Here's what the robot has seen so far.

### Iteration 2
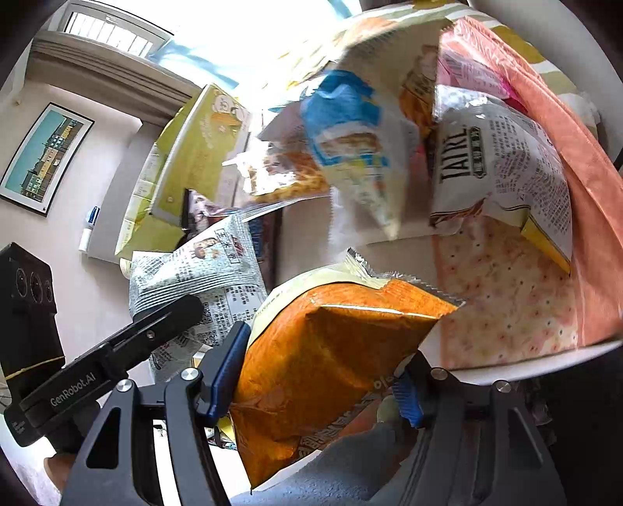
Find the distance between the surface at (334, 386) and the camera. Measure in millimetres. 73
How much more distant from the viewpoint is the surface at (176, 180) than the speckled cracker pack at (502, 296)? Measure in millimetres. 120
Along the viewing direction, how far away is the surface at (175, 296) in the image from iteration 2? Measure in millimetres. 132
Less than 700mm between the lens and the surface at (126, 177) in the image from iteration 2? No

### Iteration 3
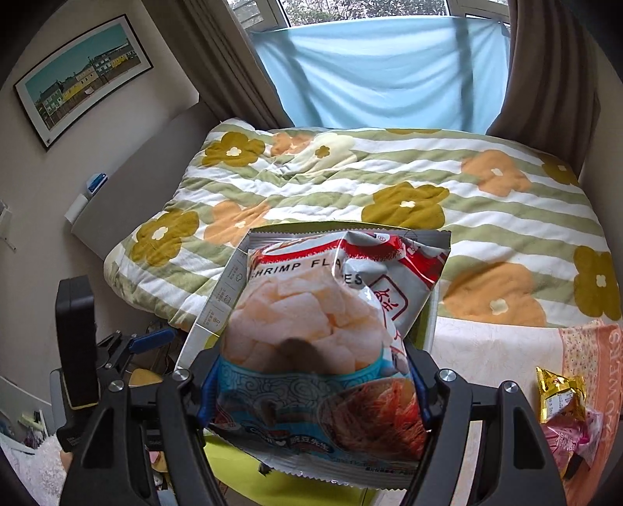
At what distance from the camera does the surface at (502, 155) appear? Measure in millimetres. 598
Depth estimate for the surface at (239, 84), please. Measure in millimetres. 918
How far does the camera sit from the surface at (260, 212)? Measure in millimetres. 811
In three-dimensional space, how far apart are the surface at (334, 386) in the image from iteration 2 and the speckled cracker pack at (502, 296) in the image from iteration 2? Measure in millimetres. 127
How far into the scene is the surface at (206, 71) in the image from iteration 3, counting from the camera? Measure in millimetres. 845
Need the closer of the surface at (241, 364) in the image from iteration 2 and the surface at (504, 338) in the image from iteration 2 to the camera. surface at (241, 364) in the image from iteration 2
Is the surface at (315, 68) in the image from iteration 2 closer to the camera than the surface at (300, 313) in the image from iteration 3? No
